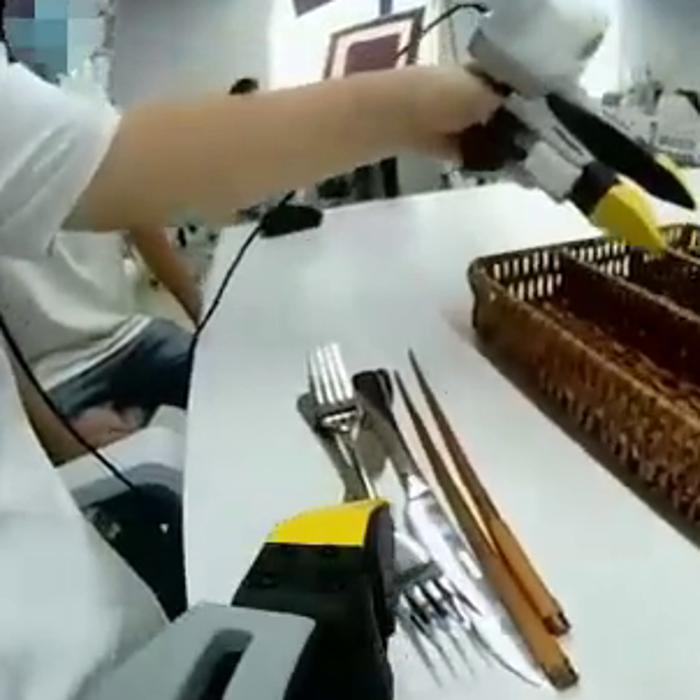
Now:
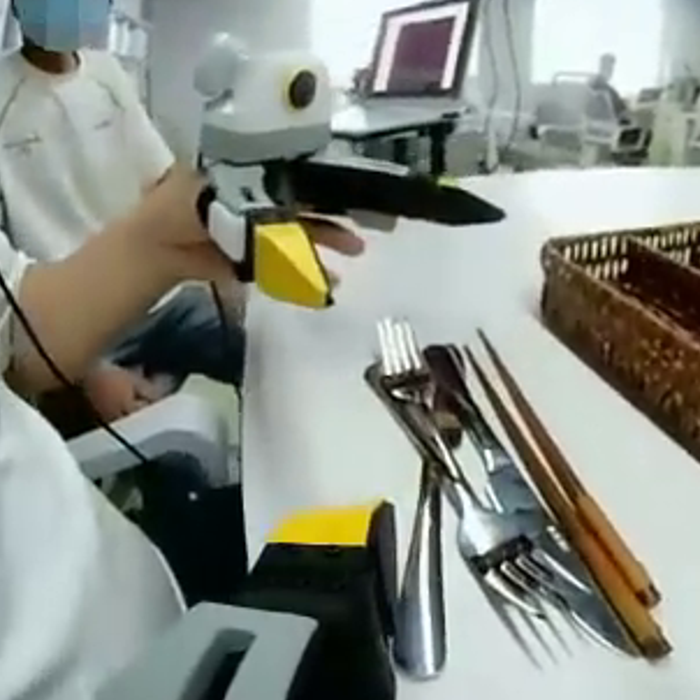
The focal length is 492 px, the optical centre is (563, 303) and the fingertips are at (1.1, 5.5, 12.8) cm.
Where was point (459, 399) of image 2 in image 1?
[384, 426]
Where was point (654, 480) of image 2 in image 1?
[572, 504]
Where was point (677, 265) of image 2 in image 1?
[607, 277]
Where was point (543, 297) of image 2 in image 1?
[474, 317]
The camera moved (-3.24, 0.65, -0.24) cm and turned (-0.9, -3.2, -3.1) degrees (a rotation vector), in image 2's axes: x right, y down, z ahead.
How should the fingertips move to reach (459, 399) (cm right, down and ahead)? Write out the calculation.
In image 1: (384, 426)
Lens distortion: too large to triangulate
Depth ≈ 27.1 cm
Right of the camera ≈ -5.9 cm
Down from the camera ≈ 5.5 cm
Offset = (right, down, depth) - fingertips = (-5.9, 5.5, 27.1) - (1.1, 5.5, 12.8) = (-7.0, 0.0, 14.3) cm
Is that point where the fingertips would close? no
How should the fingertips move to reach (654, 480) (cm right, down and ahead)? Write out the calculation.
In image 1: (572, 504)
Lens distortion: too large to triangulate
Depth ≈ 22.1 cm
Right of the camera ≈ 4.3 cm
Down from the camera ≈ 8.5 cm
Offset = (right, down, depth) - fingertips = (4.3, 8.5, 22.1) - (1.1, 5.5, 12.8) = (3.2, 3.0, 9.3) cm
Is that point where the fingertips would close? no
